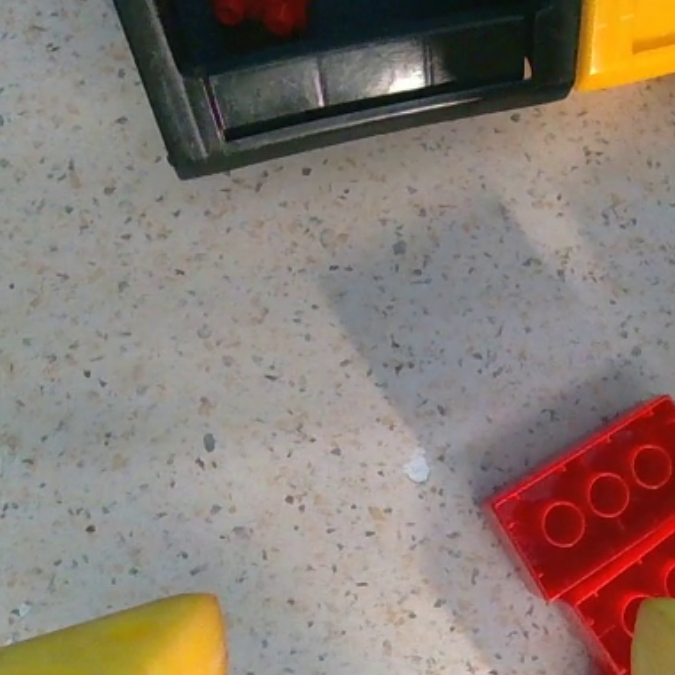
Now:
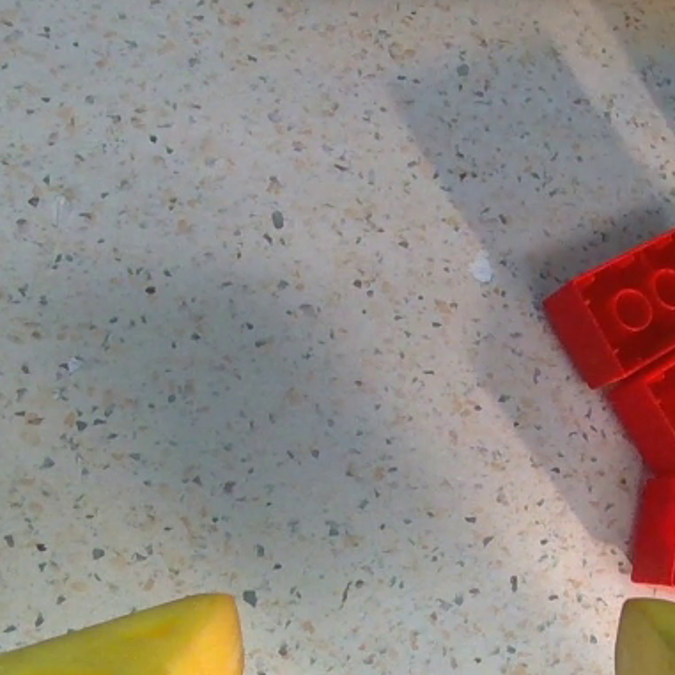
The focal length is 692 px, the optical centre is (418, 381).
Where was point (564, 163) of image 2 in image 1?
[510, 337]
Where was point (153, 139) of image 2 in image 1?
[87, 374]
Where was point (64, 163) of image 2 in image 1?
[6, 411]
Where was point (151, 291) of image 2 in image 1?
[91, 530]
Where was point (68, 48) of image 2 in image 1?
[4, 291]
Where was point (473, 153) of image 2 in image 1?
[410, 341]
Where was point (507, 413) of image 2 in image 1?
[443, 618]
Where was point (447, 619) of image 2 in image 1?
out of view
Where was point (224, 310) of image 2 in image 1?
[159, 542]
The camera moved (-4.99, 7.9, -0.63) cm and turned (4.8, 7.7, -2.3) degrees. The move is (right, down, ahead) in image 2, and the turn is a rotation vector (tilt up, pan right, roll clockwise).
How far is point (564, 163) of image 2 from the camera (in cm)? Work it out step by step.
Same point in image 1: (510, 337)
Lens distortion: small
Corrected for the turn = (510, 337) rotated by (-4.8, -7.7, 2.3) degrees = (417, 397)
Disparity in y = 397 - 163 = 234 px
Pixels from centre = 397 - 381 = 16 px
Depth = (focal length × move down - pixels from centre × move ahead) / disparity = (692 × 7.9 - 16 × (-0.63)) / 234 = (5466.8 - (-10.08)) / 234 = 5476.88 / 234 = 23.4 cm
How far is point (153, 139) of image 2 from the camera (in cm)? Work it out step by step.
Same point in image 1: (87, 374)
Lens distortion: small
Corrected for the turn = (87, 374) rotated by (-4.8, -7.7, 2.3) degrees = (-37, 418)
Disparity in y = 418 - 139 = 279 px
Pixels from centre = 418 - 381 = 37 px
Depth = (focal length × move down - pixels from centre × move ahead) / disparity = (692 × 7.9 - 37 × (-0.63)) / 279 = (5466.8 - (-23.31)) / 279 = 5490.11 / 279 = 19.7 cm
